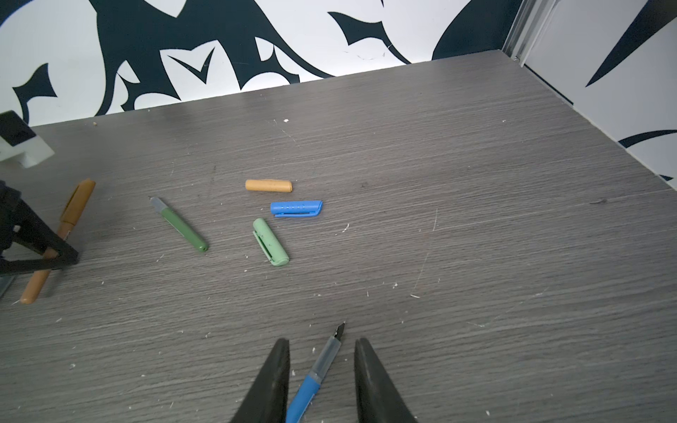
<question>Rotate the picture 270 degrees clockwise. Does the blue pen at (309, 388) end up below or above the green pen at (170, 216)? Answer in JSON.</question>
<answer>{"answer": "above"}</answer>
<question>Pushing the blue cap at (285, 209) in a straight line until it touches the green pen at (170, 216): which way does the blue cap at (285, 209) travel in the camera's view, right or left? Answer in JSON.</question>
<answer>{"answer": "left"}</answer>
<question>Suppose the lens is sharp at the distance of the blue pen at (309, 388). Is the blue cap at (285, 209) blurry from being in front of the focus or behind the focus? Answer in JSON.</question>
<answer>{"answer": "behind the focus"}</answer>
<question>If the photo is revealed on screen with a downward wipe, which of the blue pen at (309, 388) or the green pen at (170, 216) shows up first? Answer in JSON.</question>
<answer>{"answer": "the green pen"}</answer>
